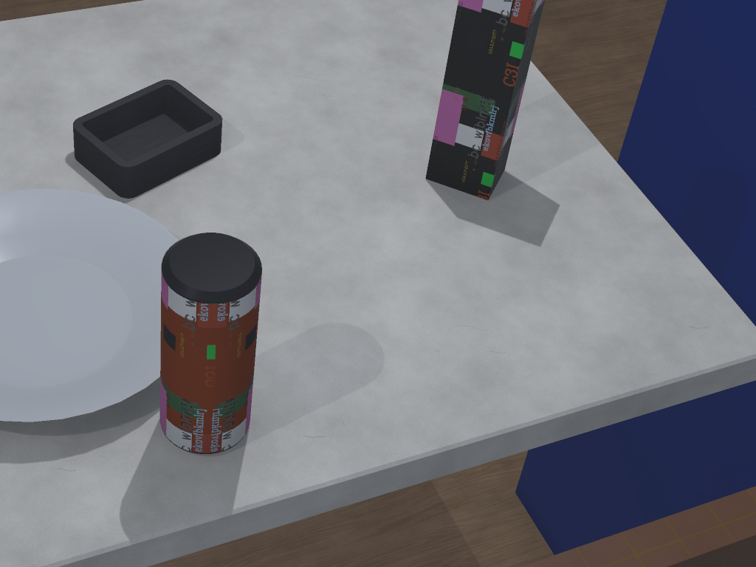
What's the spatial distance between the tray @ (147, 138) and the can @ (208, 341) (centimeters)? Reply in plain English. Roughly 30.8 cm.
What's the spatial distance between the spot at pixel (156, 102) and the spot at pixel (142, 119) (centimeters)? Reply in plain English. Roughly 1.6 cm.
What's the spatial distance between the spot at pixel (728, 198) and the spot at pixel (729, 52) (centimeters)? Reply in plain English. Roughly 14.9 cm.
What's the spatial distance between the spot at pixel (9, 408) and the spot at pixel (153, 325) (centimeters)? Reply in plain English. Roughly 10.9 cm.
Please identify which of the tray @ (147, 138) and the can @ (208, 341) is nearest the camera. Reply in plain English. Pretty sure it's the can.
